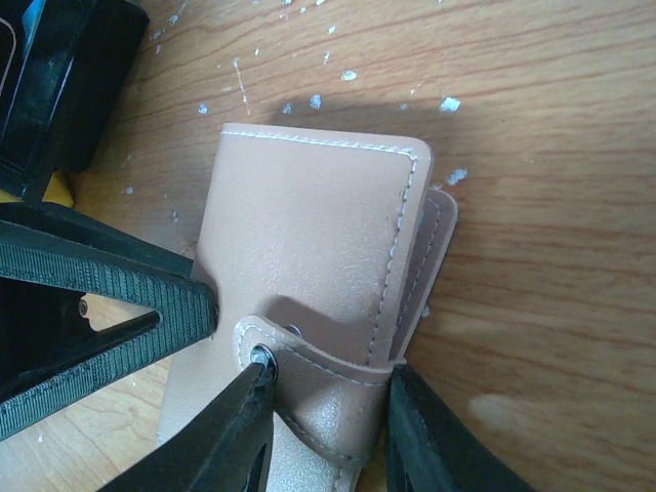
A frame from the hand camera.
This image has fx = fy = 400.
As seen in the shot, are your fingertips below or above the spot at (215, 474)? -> Above.
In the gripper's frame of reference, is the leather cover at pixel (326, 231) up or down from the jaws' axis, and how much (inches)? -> 1.3 inches up.
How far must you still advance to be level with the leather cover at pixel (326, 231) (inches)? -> Approximately 0.5 inches.
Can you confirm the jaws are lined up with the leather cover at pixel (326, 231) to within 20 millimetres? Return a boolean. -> False
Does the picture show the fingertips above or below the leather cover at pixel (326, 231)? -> Below.
